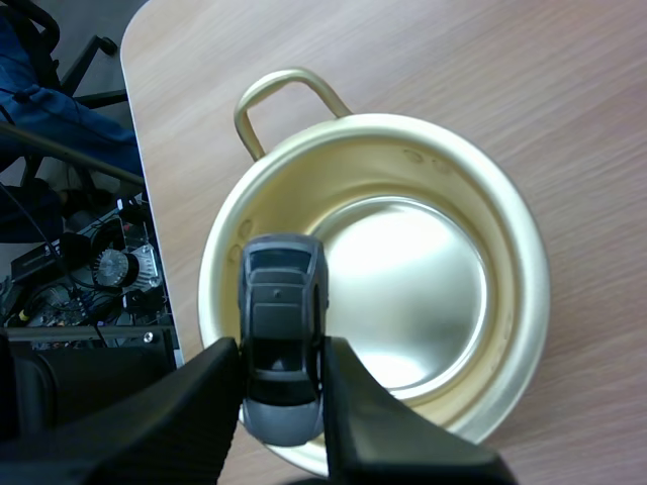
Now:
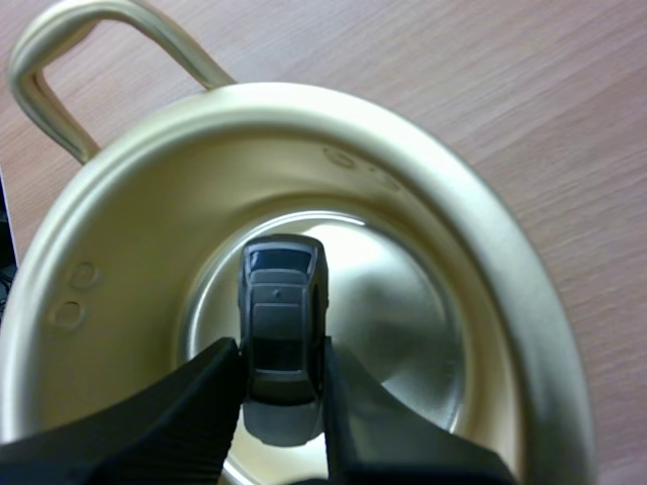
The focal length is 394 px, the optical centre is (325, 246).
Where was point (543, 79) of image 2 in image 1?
[535, 110]
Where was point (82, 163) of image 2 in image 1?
[255, 159]
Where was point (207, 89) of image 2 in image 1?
[337, 117]
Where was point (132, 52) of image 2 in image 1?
hidden
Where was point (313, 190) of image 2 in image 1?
[386, 180]
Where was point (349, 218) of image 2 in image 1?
[408, 200]
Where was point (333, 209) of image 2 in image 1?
[397, 194]
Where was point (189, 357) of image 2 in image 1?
hidden
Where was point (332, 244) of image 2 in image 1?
[396, 216]
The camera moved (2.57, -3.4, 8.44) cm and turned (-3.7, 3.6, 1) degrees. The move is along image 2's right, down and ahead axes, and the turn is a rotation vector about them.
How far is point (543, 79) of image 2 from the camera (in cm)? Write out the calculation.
In image 1: (535, 110)
Lens distortion: small
With the camera's turn undone = (535, 110) rotated by (3.7, -3.6, -1) degrees = (506, 82)
Disparity in x = 506 − 543 = -37 px
Pixels from centre = 506 − 325 = 181 px
Depth = (focal length × move right − pixels from centre × move ahead) ÷ disparity = (394 × 2.57 − 181 × 8.44) ÷ (-37) = (1012.58 − 1527.64) ÷ (-37) = -515.06 ÷ (-37) = 13.9 cm
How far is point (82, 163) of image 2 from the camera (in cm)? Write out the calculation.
In image 1: (255, 159)
Lens distortion: small
With the camera's turn undone = (255, 159) rotated by (3.7, -3.6, -1) degrees = (226, 132)
Disparity in x = 226 − 82 = 144 px
Pixels from centre = 226 − 325 = -99 px
Depth = (focal length × move right − pixels from centre × move ahead) ÷ disparity = (394 × 2.57 − (-99) × 8.44) ÷ 144 = (1012.58 − (-835.56)) ÷ 144 = 1848.14 ÷ 144 = 12.8 cm
